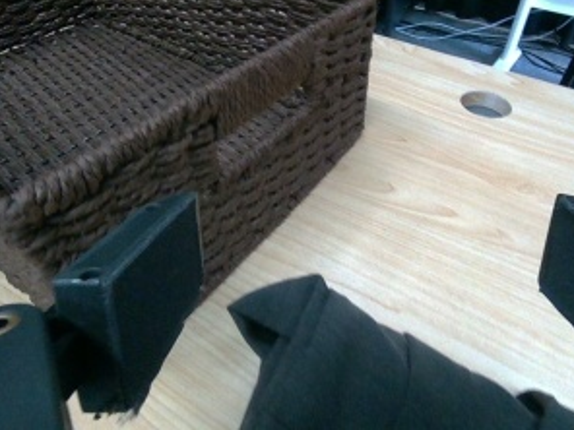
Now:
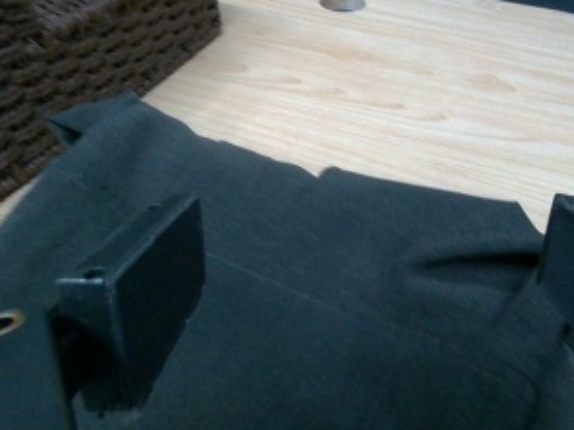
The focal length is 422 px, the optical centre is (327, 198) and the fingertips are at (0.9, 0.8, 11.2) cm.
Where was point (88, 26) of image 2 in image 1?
[258, 162]
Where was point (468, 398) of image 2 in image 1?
out of view
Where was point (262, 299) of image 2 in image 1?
out of view
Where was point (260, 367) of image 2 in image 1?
out of view
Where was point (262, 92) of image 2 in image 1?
[415, 225]
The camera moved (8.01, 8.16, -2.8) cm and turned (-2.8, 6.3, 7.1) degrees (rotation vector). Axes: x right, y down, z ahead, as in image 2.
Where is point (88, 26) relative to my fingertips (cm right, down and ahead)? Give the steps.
In image 1: (258, 162)
Lens distortion: small
Corrected for the turn = (258, 162) rotated by (2.8, -6.3, -7.1) degrees = (204, 152)
Shift in y = 152 - 26 = 126 px
Pixels from centre = 152 - 198 = -46 px
Depth = (focal length * move down - pixels from centre * move ahead) / shift = (422 * 8.16 - (-46) * (-2.8)) / 126 = (3443.52 - 128.8) / 126 = 3314.72 / 126 = 26.3 cm
Right of the camera ≈ -15.1 cm
Down from the camera ≈ -10.9 cm
From the fingertips = (right, down, depth) - fingertips = (-15.1, -10.9, 26.3) - (0.9, 0.8, 11.2) = (-16.0, -11.7, 15.1) cm
Between the fingers? no
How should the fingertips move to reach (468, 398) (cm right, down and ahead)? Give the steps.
In image 1: out of view, so can't triangulate
Depth by eye ≈ 13.0 cm
Right of the camera = (x - centre x) * depth / focal length = (468 - 327) * 13.0 / 422 = 4.3 cm
Down from the camera = (y - centre y) * depth / focal length = (398 - 198) * 13.0 / 422 = 6.2 cm
From the fingertips = (right, down, depth) - fingertips = (4.3, 6.2, 13.0) - (0.9, 0.8, 11.2) = (3.4, 5.4, 1.8) cm
Between the fingers? no
